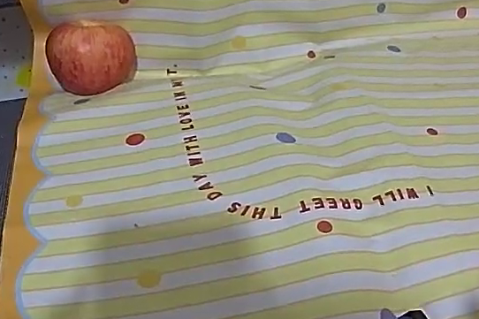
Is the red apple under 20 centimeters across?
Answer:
yes
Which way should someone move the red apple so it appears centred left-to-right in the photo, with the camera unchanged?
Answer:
right
